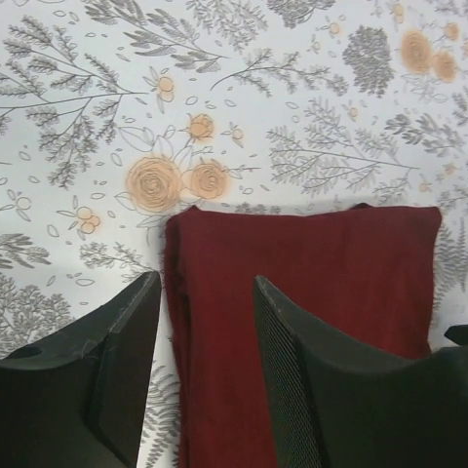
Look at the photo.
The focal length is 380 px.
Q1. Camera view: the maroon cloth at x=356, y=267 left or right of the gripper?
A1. right

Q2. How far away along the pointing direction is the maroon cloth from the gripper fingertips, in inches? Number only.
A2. 4

